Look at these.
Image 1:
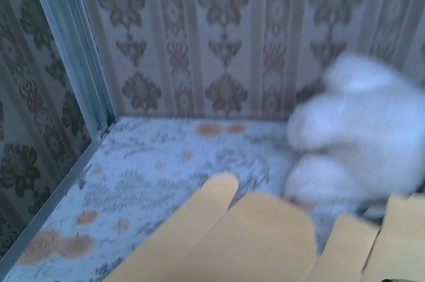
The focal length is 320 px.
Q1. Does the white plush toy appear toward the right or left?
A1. right

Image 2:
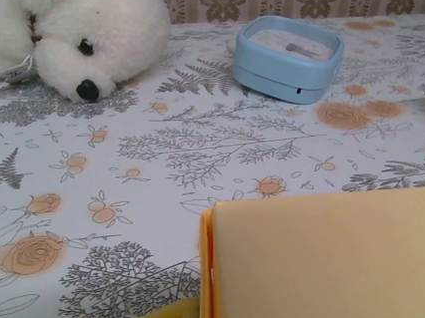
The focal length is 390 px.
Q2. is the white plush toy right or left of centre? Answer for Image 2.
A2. left

